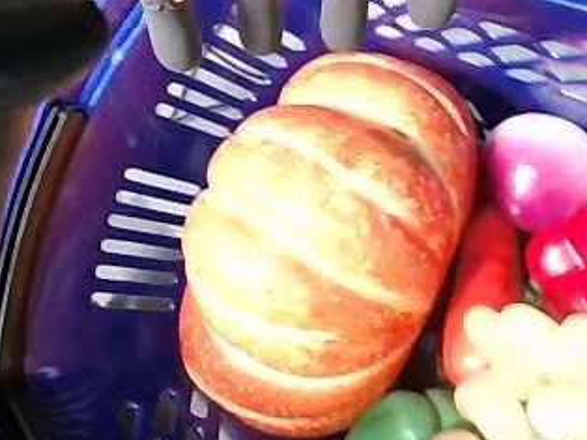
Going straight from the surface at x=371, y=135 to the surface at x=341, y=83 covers 4.2 cm.
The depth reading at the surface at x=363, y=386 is 28.9 cm.
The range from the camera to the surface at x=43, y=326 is 31.4 cm.
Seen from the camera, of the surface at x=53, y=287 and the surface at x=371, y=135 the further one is the surface at x=53, y=287.
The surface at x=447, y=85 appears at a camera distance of 30.5 cm.
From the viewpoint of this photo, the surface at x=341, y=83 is 28.3 cm away.
